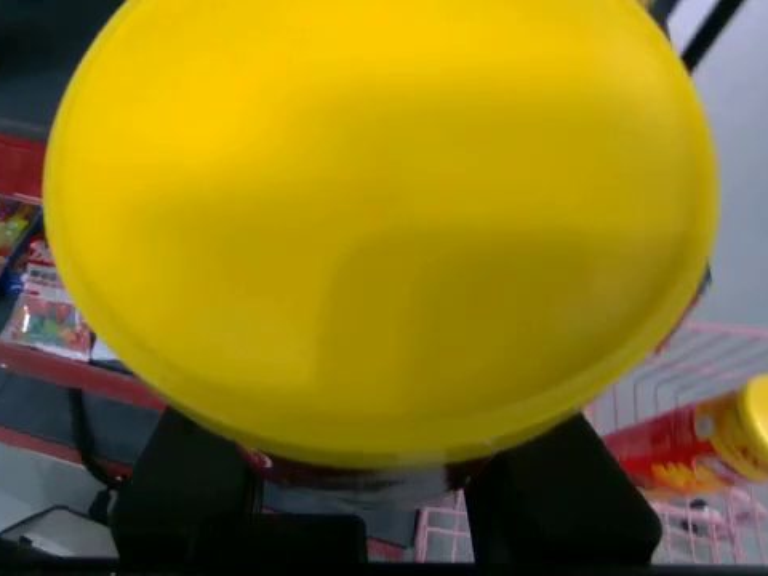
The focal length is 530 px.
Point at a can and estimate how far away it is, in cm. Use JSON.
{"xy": [740, 439], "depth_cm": 35.9}
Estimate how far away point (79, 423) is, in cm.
104.2
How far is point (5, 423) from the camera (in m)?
1.053
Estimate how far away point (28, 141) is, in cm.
31.1
